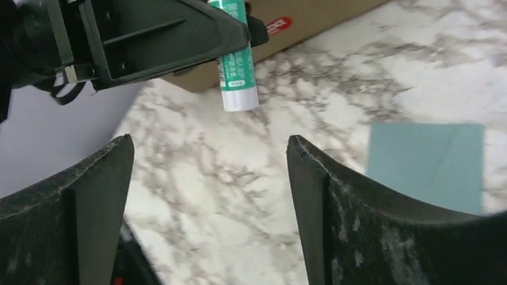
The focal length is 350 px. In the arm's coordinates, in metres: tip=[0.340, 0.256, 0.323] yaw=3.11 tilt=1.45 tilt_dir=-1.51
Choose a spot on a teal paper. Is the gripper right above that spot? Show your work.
Teal paper: pixel (431, 162)
Spot straight below the gripper: (405, 238)
Gap right in the image ≈ 0.044 m
Gap up in the image ≈ 0.069 m
Image right, in the arm's axes = (cos(yaw), sin(yaw)) = (cos(3.11), sin(3.11)) = (-1.000, 0.032)
Image up, in the arm's axes = (-sin(yaw), cos(yaw)) = (-0.032, -1.000)
Move = gap right * image right + gap up * image up = 0.044 * (-1.000, 0.032) + 0.069 * (-0.032, -1.000) = (-0.046, -0.068) m
Goal = tip + move = (0.340, 0.256) + (-0.046, -0.068) = (0.294, 0.188) m
Length of the move = sqrt((-0.046)^2 + (-0.068)^2) = 0.082 m
Lined up (within 0.02 m)? 0.082 >= 0.02, so no
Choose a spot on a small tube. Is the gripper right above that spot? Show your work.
Small tube: pixel (236, 76)
Spot straight below the gripper: (405, 238)
Gap right in the image ≈ 0.001 m
Gap up in the image ≈ 0.044 m
Image right, in the arm's axes = (cos(yaw), sin(yaw)) = (cos(3.11), sin(3.11)) = (-1.000, 0.032)
Image up, in the arm's axes = (-sin(yaw), cos(yaw)) = (-0.032, -1.000)
Move = gap right * image right + gap up * image up = 0.001 * (-1.000, 0.032) + 0.044 * (-0.032, -1.000) = (-0.002, -0.044) m
Goal = tip + move = (0.340, 0.256) + (-0.002, -0.044) = (0.338, 0.212) m
Length of the move = sqrt((-0.002)^2 + (-0.044)^2) = 0.044 m
Lined up (within 0.02 m)? 0.044 >= 0.02, so no
